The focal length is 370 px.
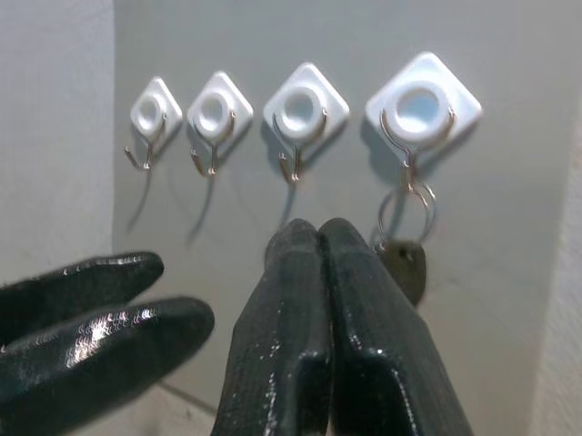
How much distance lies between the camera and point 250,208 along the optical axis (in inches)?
8.54

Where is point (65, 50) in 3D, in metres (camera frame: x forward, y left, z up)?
(0.318, 0.196, 0.143)

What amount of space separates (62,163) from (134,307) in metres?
0.289

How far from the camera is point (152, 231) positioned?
268mm

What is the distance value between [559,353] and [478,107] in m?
0.102

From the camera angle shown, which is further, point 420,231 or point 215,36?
point 215,36

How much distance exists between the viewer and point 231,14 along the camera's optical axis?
21.9 cm

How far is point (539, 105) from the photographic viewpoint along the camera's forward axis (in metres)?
0.140

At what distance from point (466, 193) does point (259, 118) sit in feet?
0.386

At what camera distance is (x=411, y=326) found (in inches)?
2.43

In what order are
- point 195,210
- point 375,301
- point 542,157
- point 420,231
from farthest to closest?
1. point 195,210
2. point 420,231
3. point 542,157
4. point 375,301

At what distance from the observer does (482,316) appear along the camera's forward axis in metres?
0.154

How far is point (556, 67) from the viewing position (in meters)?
0.137

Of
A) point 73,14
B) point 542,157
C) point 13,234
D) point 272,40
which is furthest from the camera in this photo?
point 13,234

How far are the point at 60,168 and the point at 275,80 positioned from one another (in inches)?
9.57

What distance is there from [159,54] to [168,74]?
0.018 metres

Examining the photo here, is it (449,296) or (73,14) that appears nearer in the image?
(449,296)

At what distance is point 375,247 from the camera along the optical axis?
0.175 metres

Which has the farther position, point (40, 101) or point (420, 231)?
point (40, 101)

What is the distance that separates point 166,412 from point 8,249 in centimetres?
27.3

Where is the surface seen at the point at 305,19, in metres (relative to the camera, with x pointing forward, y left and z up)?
(0.193, -0.007, 0.103)

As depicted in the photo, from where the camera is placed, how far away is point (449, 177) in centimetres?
15.8

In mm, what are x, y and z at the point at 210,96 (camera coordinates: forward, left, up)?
(223, 49, 72)
